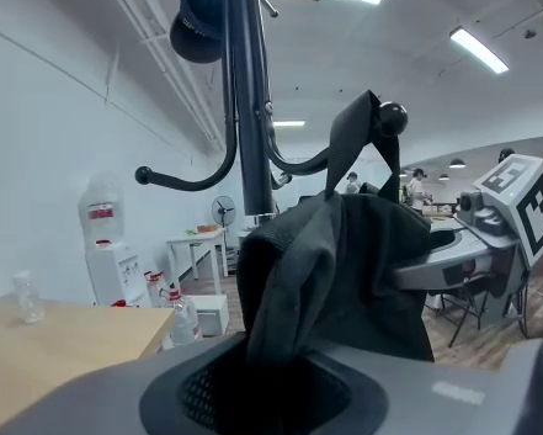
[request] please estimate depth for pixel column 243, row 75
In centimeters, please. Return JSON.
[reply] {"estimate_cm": 18.0}
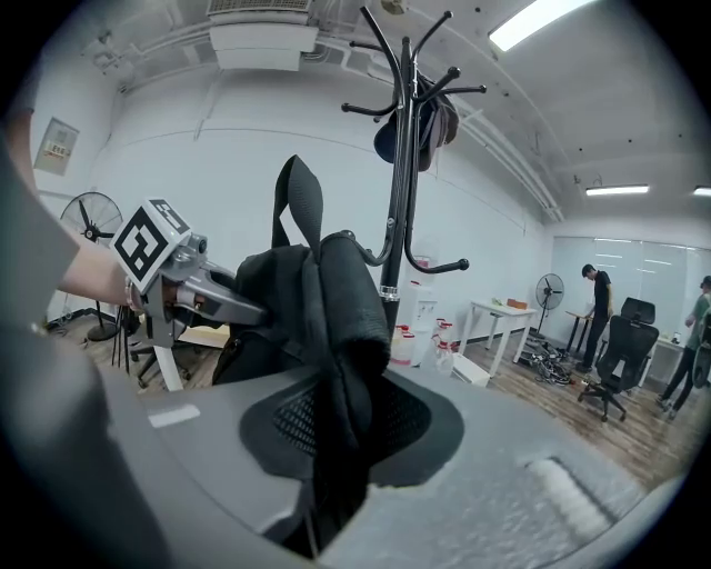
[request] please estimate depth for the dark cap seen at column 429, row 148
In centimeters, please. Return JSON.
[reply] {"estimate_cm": 29.8}
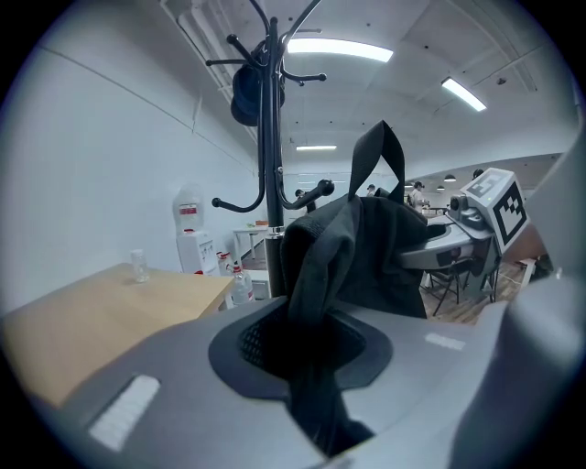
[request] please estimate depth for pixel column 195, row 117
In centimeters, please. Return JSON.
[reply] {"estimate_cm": 123.8}
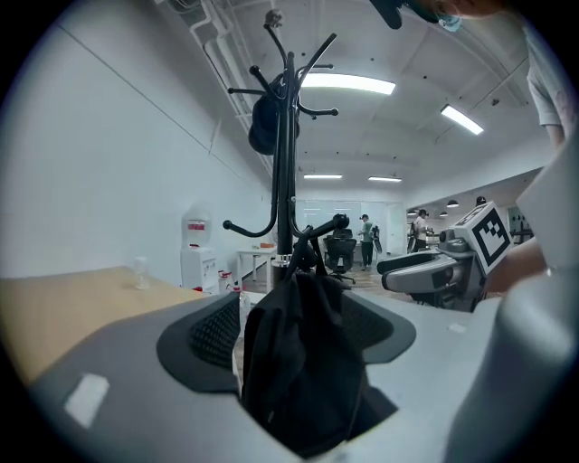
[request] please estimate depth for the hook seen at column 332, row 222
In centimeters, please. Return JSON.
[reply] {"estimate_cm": 16.6}
